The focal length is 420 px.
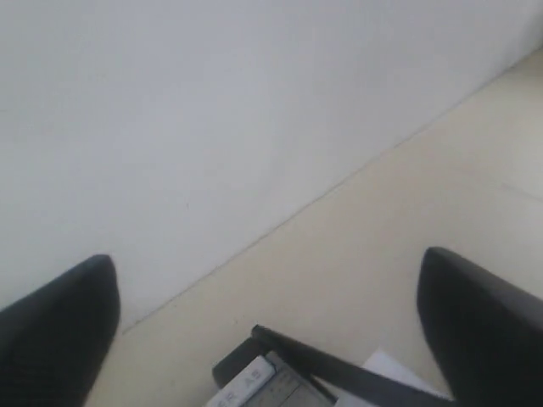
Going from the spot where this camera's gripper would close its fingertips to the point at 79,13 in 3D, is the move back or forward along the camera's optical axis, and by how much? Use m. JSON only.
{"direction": "forward", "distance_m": 0.151}

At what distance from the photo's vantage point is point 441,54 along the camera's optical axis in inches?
25.69

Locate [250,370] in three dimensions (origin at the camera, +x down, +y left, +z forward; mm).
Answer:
(147, 15, 332)

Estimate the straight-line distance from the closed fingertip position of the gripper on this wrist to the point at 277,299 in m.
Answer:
0.330

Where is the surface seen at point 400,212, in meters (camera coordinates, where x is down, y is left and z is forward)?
(0.036, -0.169, 0.543)

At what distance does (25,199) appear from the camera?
29.7 centimetres

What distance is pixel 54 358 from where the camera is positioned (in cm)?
8.7

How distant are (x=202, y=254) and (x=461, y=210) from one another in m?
0.332

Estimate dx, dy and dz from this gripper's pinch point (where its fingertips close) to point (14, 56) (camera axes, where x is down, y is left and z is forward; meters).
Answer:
(-0.110, 0.156, 0.136)

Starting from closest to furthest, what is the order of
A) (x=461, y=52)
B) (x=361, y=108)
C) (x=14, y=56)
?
(x=14, y=56)
(x=361, y=108)
(x=461, y=52)

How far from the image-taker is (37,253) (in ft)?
1.054

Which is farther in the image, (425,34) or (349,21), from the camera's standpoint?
(425,34)

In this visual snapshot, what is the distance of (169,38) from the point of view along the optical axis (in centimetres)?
32.1

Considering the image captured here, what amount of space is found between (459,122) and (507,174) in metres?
0.172

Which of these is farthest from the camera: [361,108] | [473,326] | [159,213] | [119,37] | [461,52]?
[461,52]

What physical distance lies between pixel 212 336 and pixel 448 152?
1.518ft

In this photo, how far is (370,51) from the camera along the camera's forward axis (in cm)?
51.5

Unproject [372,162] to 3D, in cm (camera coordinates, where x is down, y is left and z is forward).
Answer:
(-3.5, -16.0, 64.7)

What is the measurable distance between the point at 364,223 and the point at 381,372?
20.3cm

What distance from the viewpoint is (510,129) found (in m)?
0.700

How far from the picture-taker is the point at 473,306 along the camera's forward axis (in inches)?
3.73

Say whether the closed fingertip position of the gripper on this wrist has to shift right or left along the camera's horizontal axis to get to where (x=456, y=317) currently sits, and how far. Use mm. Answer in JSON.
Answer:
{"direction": "right", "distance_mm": 43}

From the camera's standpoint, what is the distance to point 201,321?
1.381ft

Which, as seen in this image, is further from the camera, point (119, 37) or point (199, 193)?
point (199, 193)

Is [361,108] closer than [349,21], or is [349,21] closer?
[349,21]

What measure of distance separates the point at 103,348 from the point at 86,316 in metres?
0.015

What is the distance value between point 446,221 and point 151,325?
365 millimetres
